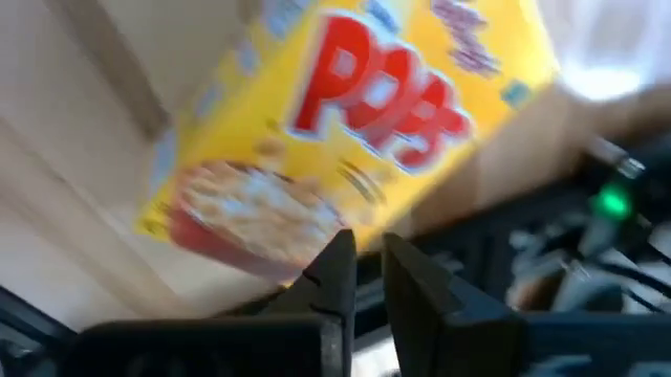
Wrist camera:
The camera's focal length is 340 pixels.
### For this photo, is point (324,293) or point (49,185) closer to the camera?
point (324,293)

### From this vantage point, how far off is point (134,153)? No need to be exact.
122 millimeters

### Is point (82,200) more than 300 millimeters from where the picture was taken? True or false?
false

### How far from the camera would you say point (63,153) is? No need to be exact.
114 millimeters

